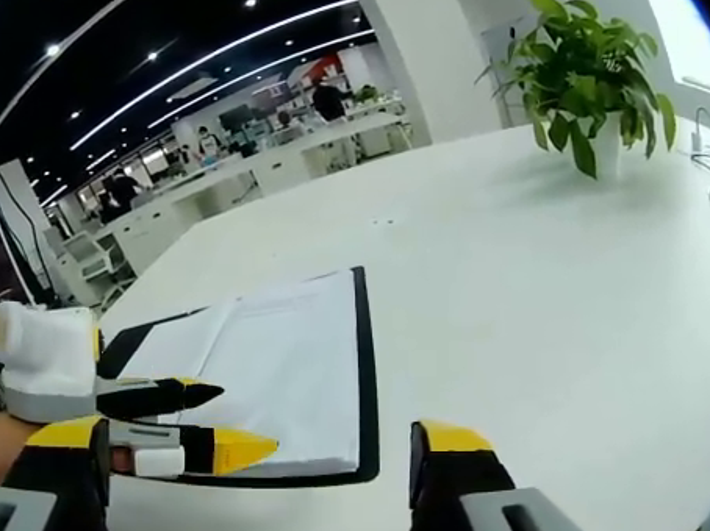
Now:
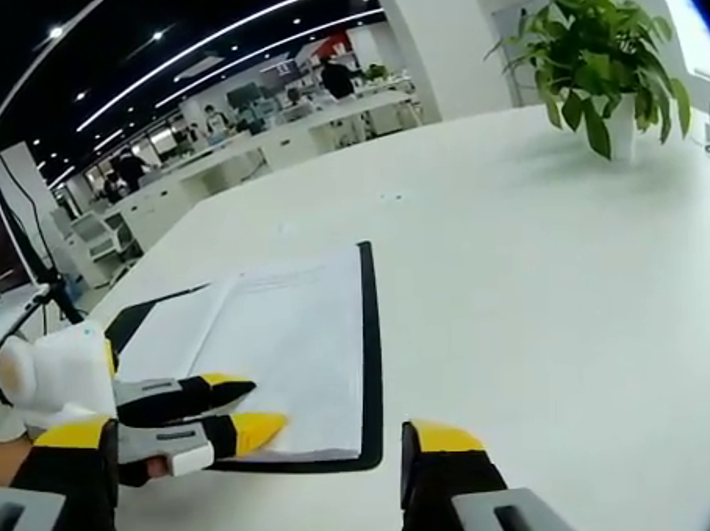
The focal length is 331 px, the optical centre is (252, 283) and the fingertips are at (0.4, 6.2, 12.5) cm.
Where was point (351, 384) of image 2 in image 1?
[347, 404]
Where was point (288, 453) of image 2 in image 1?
[289, 469]
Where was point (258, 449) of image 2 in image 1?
[260, 465]
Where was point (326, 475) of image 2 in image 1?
[325, 488]
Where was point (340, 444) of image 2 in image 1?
[338, 459]
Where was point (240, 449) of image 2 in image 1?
[243, 466]
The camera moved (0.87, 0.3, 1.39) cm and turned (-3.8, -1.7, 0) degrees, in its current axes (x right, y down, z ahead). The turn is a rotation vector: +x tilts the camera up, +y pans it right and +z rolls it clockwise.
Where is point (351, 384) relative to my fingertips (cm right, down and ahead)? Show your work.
In image 1: (347, 404)
Lens distortion: small
Without the rotation = (347, 404) rotated by (3.8, 1.7, 0) degrees = (356, 381)
Disparity in x = 356 - 351 = 5 px, too small to triangulate
Depth by eye ≈ 24.2 cm
Right of the camera ≈ 7.7 cm
Down from the camera ≈ 8.0 cm
Offset = (right, down, depth) - fingertips = (7.7, 8.0, 24.2) - (0.4, 6.2, 12.5) = (7.3, 1.8, 11.7) cm
Between the fingers? no
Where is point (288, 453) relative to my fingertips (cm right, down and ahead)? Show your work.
In image 1: (289, 469)
Lens distortion: too large to triangulate
Depth by eye ≈ 21.8 cm
Right of the camera ≈ 2.6 cm
Down from the camera ≈ 12.5 cm
Offset = (right, down, depth) - fingertips = (2.6, 12.5, 21.8) - (0.4, 6.2, 12.5) = (2.2, 6.3, 9.3) cm
Between the fingers? no
